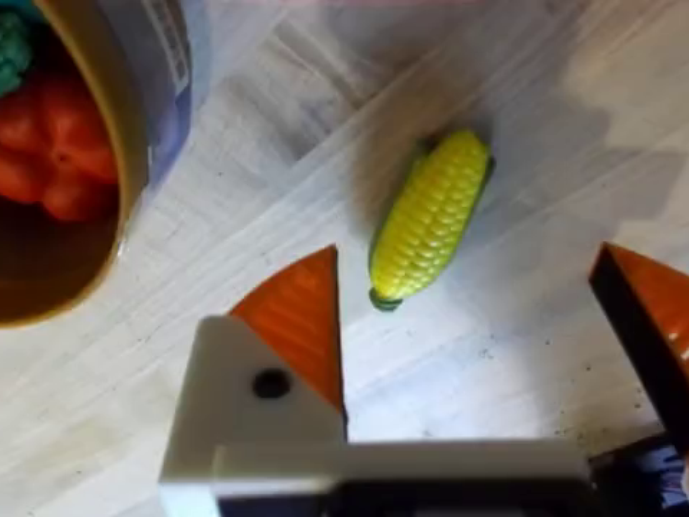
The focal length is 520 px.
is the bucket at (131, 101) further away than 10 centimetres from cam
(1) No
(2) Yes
2
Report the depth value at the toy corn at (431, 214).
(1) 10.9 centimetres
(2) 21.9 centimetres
2
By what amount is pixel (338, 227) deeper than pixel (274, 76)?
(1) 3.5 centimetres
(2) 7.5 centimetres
1
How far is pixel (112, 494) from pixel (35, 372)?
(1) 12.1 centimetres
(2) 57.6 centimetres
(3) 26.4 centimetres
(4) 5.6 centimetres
1
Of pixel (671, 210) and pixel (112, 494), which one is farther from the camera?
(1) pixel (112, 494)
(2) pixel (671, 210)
1
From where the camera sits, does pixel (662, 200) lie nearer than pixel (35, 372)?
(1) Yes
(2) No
1
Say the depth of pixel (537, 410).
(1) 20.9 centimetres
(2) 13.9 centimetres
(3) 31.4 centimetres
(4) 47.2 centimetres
3
